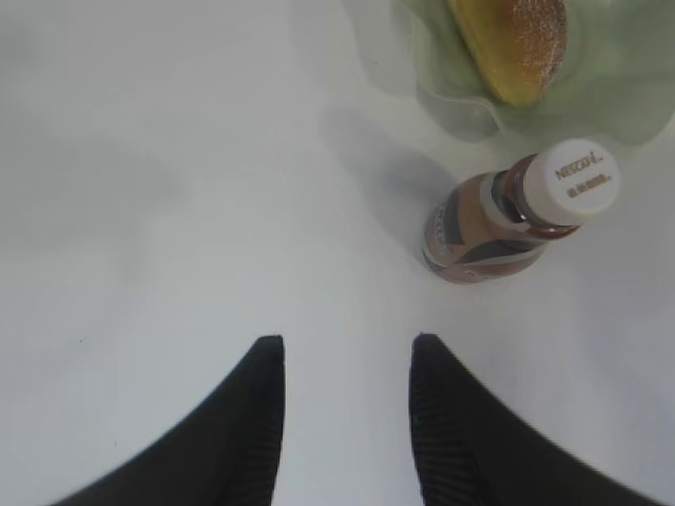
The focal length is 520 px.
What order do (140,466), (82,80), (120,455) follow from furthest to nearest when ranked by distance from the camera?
(82,80), (120,455), (140,466)

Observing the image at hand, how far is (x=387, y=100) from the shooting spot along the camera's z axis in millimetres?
374

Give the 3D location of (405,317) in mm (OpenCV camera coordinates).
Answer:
(45, 55, 348)

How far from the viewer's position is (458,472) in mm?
79

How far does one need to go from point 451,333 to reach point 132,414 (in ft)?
0.692

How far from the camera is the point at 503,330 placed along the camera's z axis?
350mm

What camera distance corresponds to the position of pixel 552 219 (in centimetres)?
20.5

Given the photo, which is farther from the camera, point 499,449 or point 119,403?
point 119,403

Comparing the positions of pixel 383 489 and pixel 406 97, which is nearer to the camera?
pixel 383 489

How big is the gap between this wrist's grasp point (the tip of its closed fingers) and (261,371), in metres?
0.029

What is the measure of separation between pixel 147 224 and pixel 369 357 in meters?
0.173

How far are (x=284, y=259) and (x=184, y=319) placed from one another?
7.5 cm

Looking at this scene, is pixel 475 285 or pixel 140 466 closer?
pixel 140 466

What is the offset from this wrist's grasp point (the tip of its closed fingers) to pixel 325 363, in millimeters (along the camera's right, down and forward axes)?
(-11, 51, 219)

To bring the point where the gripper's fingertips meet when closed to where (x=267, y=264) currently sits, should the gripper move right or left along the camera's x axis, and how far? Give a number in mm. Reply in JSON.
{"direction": "left", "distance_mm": 50}

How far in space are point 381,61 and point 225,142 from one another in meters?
0.127

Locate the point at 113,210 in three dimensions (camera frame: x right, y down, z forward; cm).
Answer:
(-15.0, -1.7, 34.9)

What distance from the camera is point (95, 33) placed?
0.369 m

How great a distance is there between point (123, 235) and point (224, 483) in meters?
0.310

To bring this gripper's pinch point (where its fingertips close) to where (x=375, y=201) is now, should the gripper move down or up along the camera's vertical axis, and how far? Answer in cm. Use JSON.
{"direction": "up", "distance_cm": 5.6}

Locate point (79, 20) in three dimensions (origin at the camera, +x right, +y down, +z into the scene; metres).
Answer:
(-0.182, -0.153, 0.370)

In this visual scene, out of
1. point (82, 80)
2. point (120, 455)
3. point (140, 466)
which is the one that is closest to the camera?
point (140, 466)

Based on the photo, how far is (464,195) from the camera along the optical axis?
27.0cm

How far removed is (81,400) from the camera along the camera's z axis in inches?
12.88

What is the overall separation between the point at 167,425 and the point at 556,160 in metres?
0.273

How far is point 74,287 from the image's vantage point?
13.34 inches

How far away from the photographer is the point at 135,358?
13.12 inches
